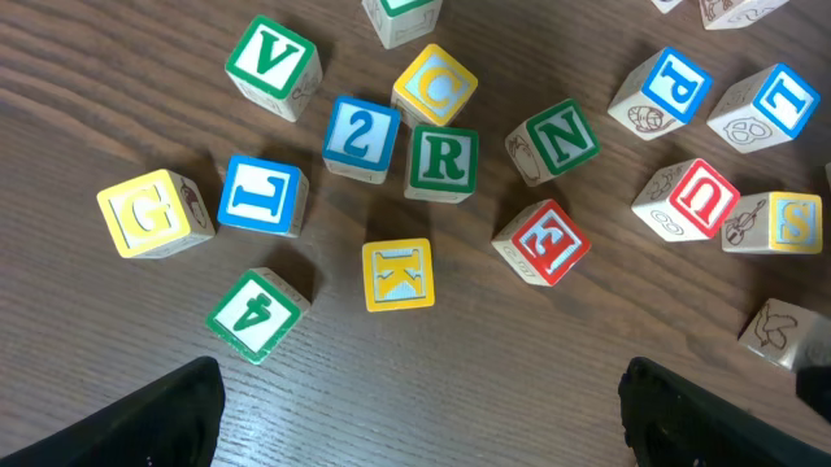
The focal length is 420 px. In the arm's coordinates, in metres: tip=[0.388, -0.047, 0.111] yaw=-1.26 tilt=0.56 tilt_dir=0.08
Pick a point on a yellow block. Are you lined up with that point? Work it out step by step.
Yellow block: at (399, 289)
Going straight down, the gripper lands at: (382, 321)
Error right in the picture ≈ 0.006 m
Error up in the picture ≈ 0.017 m
Picture right, in the arm's axes = (cos(yaw), sin(yaw)) = (cos(-1.26), sin(-1.26)) = (0.306, -0.952)
Picture up, in the arm's axes = (-sin(yaw), cos(yaw)) = (0.952, 0.306)
Move = error right · picture right + error up · picture up = 0.006 · (0.306, -0.952) + 0.017 · (0.952, 0.306) = (0.018, -0.001) m
New position = tip + move = (0.388, -0.047) + (0.018, -0.001) = (0.406, -0.048) m
Length of the move = √(0.018² + (-0.001)²) = 0.018 m
Lined up (within 0.02 m)? 0.018 < 0.02, so yes
